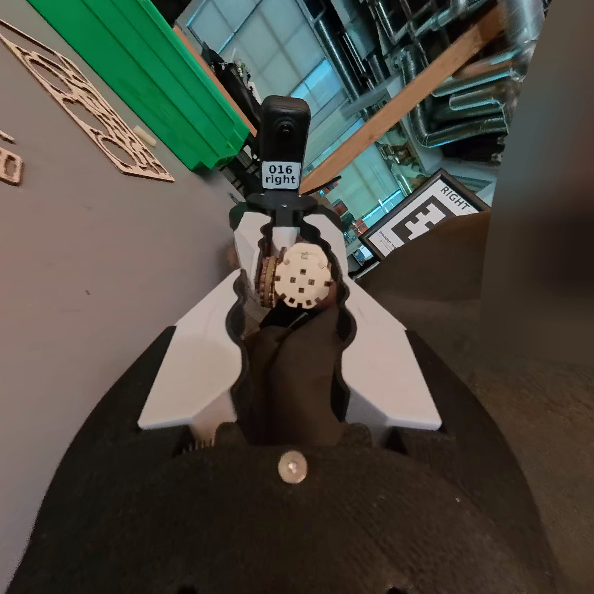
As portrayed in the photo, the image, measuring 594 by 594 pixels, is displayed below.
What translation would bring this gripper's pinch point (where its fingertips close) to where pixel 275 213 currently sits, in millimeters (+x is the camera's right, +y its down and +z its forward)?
(-21, -66, 85)

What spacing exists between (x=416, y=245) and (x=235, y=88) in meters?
1.52

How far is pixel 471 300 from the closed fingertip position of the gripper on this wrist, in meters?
0.17

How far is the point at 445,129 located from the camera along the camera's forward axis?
310.4 cm

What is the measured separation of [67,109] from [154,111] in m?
0.16

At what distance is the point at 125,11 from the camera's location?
296 millimetres

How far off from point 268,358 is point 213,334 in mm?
171

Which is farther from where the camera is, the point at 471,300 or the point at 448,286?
the point at 448,286

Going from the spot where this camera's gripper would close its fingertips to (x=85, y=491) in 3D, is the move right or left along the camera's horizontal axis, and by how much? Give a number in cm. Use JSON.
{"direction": "left", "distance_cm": 4.2}

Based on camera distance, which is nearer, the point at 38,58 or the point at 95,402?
the point at 95,402

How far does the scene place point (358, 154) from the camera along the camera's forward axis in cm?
255.9

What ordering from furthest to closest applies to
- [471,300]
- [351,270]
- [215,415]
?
[351,270], [471,300], [215,415]

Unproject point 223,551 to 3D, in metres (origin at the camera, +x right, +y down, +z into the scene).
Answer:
(-0.012, 0.041, 0.040)

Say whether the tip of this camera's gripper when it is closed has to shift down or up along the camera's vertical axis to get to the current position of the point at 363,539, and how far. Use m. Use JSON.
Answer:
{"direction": "down", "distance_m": 0.055}

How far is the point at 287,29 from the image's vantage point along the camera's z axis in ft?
16.27

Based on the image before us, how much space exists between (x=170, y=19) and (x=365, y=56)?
121.96 inches

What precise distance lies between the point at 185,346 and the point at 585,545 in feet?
0.61

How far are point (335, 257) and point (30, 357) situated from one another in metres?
0.16

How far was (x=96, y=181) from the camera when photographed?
205 mm

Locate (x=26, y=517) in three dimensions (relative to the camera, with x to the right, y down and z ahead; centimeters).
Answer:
(-8.9, 7.3, 8.2)

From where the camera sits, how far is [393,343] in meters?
0.09

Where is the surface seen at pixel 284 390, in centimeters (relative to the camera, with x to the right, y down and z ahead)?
(-1.1, 8.0, 21.5)

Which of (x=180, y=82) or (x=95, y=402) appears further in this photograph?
(x=180, y=82)

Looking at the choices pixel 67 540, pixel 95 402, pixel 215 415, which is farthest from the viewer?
pixel 95 402

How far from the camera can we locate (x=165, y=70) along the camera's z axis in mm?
326

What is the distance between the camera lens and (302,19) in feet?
16.20

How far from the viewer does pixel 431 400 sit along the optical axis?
0.07 m
